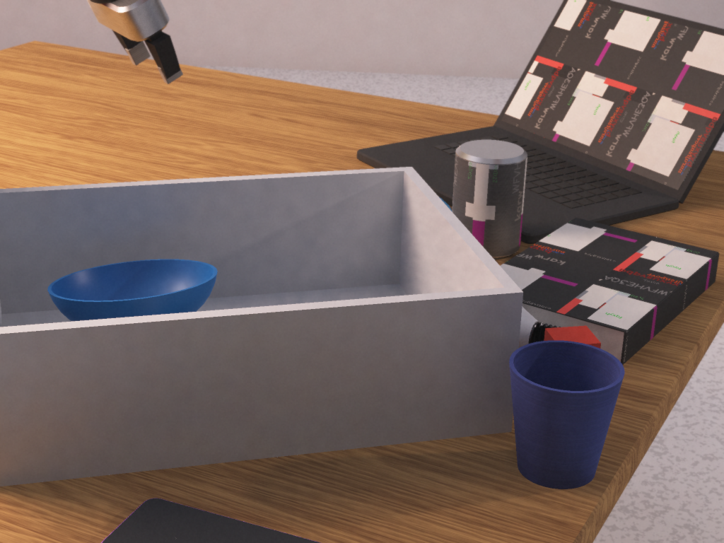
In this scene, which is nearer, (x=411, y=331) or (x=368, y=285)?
(x=411, y=331)

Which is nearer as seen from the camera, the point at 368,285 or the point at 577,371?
the point at 577,371

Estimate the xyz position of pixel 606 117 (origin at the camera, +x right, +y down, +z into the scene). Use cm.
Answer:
(30.8, -19.5, 159.1)

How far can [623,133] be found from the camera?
1.562 metres

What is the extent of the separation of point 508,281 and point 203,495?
27.8 cm

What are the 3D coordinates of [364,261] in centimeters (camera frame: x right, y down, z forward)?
(0.2, -1.0, 122.5)

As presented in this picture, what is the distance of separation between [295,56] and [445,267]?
139.96 inches

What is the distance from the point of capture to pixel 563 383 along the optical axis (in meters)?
0.952

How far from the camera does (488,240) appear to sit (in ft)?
4.270

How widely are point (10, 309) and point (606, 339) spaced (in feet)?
1.768

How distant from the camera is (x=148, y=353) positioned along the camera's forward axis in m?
0.888

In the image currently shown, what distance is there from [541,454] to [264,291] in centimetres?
39.4

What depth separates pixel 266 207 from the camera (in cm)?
117.9

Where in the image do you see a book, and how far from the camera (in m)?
(611,282), 1.187 m

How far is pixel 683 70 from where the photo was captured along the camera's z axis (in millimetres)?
1532

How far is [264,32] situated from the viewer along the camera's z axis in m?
4.521

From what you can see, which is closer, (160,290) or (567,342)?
(567,342)

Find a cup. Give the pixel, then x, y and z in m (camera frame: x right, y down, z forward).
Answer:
(559,416), at (0.138, 0.102, 0.883)

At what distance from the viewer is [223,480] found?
915 mm
